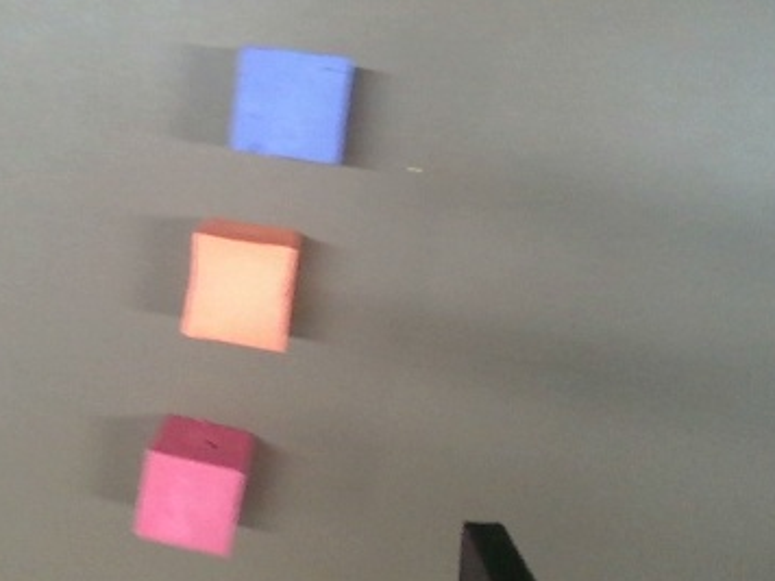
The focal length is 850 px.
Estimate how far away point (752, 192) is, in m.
0.519
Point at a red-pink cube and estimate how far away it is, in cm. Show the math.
Position in the image: (199, 460)
Opposite edges: (179, 547), (205, 423)
Size in pixels = √((205 - 179)² + (547 - 423)²) = 127 px
True size ≈ 7.9 cm
Depth = focal length × true size / size in pixels = 850 × 7.9 / 127 = 52.9 cm
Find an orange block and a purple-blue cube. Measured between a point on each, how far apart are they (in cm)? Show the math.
Orange block: at (242, 262), depth ≈ 48.8 cm
Purple-blue cube: at (290, 94), depth ≈ 47.1 cm
Offset in the image plane ≈ 9.7 cm
Depth offset = 48.8 - 47.1 = 1.7 cm
Distance = √(offset in the image plane² + depth offset²) = √(9.7² + 1.7²) = 9.8 cm
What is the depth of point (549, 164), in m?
0.524
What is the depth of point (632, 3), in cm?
50.4
